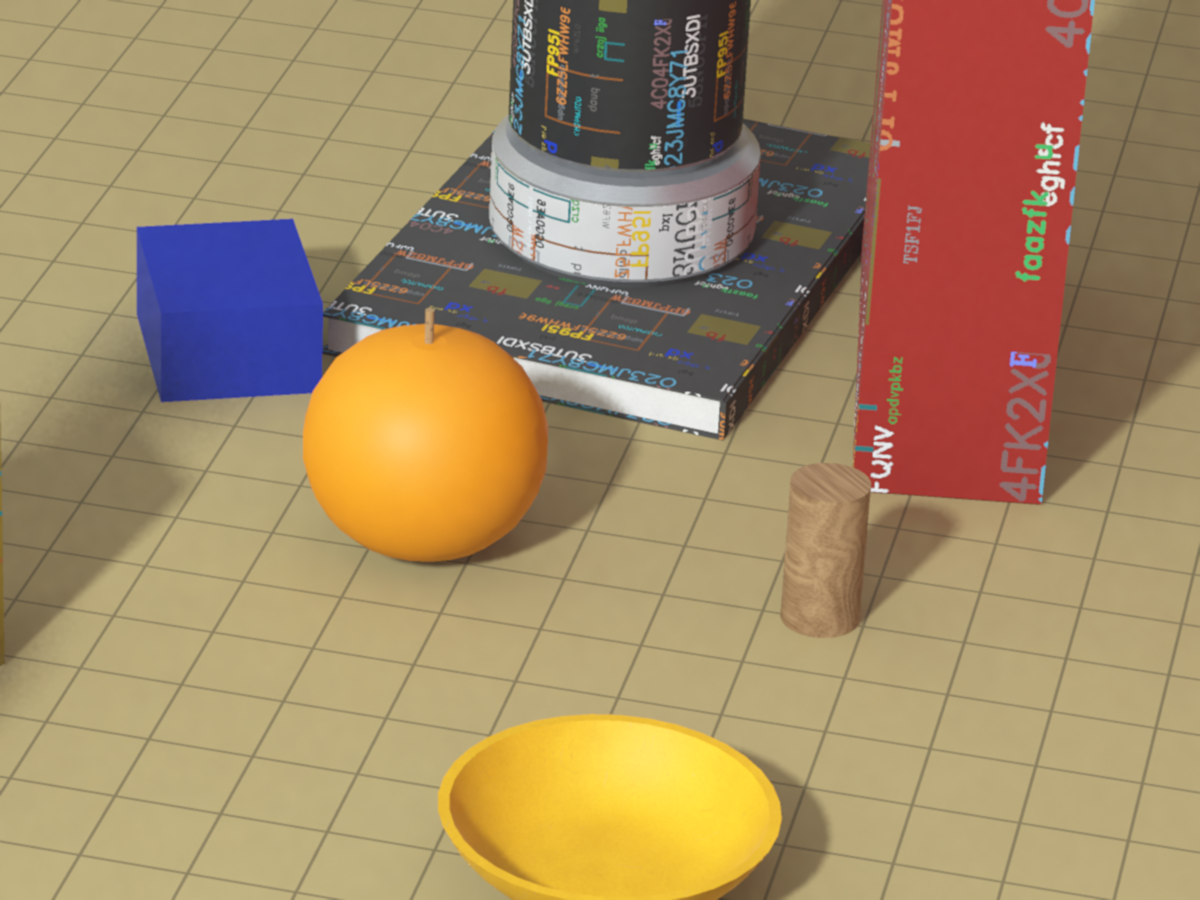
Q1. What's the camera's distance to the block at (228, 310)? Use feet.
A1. Looks like 4.7 feet.

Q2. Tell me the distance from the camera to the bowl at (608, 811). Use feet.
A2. Estimated at 4.1 feet.

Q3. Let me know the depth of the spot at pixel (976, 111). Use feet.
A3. Its depth is about 4.4 feet.

